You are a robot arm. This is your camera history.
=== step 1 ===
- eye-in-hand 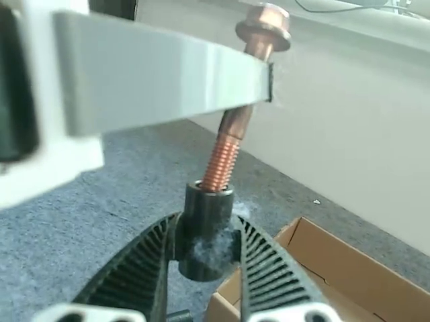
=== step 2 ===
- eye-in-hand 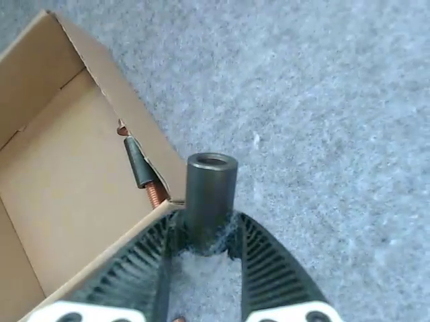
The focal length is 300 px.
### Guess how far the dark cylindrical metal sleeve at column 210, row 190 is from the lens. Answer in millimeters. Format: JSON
{"answer_mm": 105}

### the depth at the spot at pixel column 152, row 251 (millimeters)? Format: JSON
{"answer_mm": 97}

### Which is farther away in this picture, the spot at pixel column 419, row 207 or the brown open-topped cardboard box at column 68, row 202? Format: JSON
{"answer": "brown open-topped cardboard box at column 68, row 202"}

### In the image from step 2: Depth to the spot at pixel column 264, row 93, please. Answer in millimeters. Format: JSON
{"answer_mm": 189}

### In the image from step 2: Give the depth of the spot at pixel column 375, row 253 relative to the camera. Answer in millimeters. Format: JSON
{"answer_mm": 162}

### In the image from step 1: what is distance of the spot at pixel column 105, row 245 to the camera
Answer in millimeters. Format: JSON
{"answer_mm": 281}

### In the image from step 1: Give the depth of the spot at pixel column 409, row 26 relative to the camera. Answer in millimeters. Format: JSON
{"answer_mm": 345}

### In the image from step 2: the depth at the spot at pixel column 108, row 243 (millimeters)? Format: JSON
{"answer_mm": 212}

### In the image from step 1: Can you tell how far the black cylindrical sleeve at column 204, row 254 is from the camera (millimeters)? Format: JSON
{"answer_mm": 107}

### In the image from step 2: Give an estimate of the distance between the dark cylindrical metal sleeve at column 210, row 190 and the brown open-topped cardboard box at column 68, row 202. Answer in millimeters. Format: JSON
{"answer_mm": 166}

